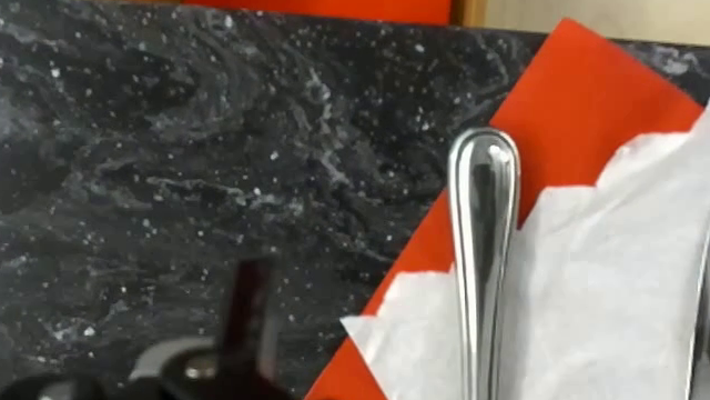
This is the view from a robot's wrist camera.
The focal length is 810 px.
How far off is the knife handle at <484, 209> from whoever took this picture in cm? roughly 24 cm
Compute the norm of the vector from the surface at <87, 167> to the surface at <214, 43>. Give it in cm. roughly 6 cm
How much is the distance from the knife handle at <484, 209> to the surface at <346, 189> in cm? roughly 4 cm
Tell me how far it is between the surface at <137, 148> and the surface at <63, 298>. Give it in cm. roughly 5 cm
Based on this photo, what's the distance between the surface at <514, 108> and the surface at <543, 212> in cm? roughly 3 cm
